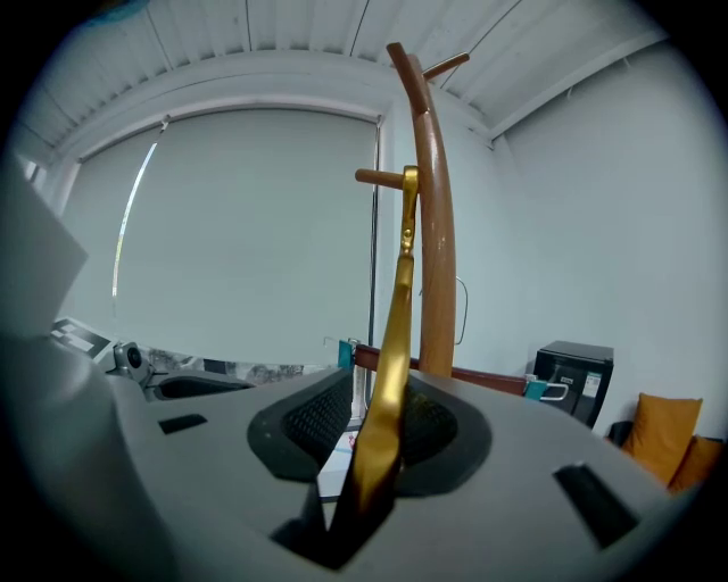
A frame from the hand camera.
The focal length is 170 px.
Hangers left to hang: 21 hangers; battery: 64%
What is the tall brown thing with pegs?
It is a wooden coat stand.

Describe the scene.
A fisheye view shows a pale room with a large covered window and a panelled ceiling. A wooden coat stand rises in the middle, with a shiny gold object in front of it. A black box-shaped appliance and some cushions are on the right.

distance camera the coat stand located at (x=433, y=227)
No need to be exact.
15 cm

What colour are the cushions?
Orange-brown.

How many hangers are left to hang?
21 hangers

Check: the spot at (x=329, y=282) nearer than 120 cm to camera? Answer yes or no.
Yes

